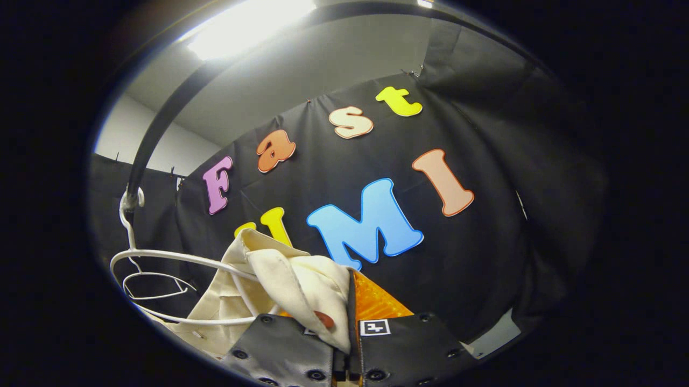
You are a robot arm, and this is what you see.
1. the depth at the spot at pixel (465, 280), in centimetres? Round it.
approximately 48 centimetres
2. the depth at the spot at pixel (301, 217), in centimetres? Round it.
approximately 62 centimetres
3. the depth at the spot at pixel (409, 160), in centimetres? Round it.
approximately 62 centimetres
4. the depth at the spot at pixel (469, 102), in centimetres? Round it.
approximately 52 centimetres
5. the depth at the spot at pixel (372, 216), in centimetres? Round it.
approximately 57 centimetres
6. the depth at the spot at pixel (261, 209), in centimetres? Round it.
approximately 66 centimetres
